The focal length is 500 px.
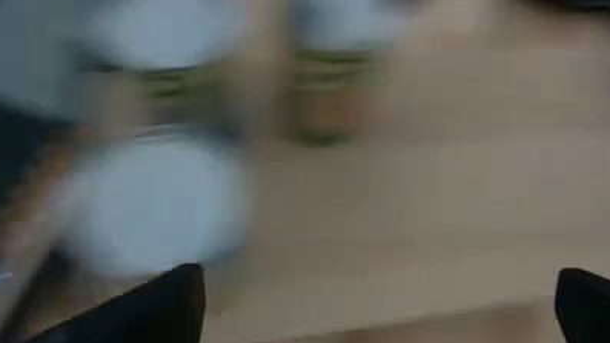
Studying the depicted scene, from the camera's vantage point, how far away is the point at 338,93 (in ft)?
0.949

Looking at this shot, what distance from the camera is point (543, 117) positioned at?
36.0 cm

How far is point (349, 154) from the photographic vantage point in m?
0.337

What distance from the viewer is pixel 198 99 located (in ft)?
0.882

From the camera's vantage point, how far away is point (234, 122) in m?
0.318

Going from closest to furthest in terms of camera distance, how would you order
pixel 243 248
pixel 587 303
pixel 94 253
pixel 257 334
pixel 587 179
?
1. pixel 587 303
2. pixel 94 253
3. pixel 257 334
4. pixel 243 248
5. pixel 587 179

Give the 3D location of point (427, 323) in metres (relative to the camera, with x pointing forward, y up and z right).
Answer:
(0.432, -0.137, 0.111)

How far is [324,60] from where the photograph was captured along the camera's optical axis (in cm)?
26.2

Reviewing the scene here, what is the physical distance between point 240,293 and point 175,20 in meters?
0.151

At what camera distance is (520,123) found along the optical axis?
0.356m

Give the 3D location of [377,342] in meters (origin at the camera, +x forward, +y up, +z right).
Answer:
(0.423, -0.149, 0.063)

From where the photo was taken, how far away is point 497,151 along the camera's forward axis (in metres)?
0.345

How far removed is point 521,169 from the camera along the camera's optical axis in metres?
0.339

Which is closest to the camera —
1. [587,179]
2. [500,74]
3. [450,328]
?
[587,179]

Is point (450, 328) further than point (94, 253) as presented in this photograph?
Yes

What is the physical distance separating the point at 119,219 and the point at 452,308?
197mm

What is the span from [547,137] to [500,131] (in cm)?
3.7

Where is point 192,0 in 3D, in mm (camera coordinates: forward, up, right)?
(260, 85, -55)

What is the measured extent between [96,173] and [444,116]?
0.238 meters

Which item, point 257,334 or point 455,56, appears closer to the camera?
point 257,334

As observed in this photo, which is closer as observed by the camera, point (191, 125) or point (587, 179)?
point (191, 125)

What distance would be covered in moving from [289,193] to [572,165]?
203 mm

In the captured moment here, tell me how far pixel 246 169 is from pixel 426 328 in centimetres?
22.7
